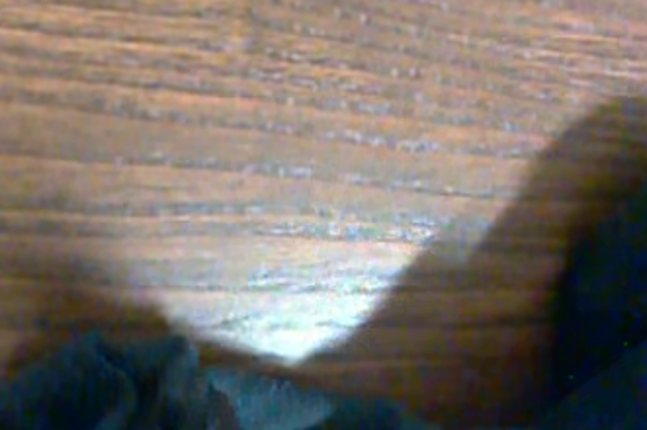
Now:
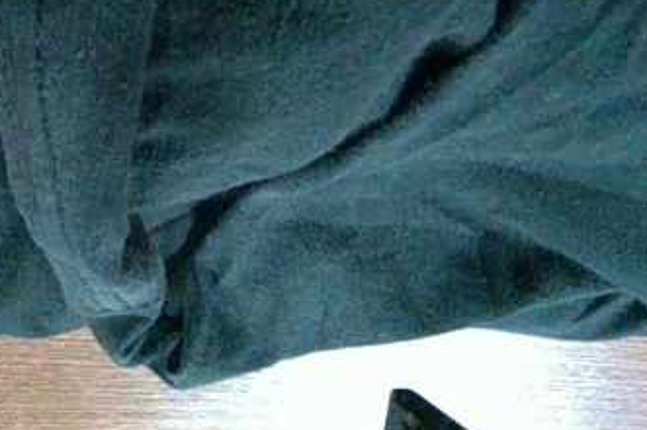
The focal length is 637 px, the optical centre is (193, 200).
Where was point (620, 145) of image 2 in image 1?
out of view
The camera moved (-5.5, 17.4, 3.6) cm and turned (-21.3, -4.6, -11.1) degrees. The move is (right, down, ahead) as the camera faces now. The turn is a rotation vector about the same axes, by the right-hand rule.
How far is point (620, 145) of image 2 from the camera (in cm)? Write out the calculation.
In image 1: out of view, so can't triangulate
Depth ≈ 17.4 cm
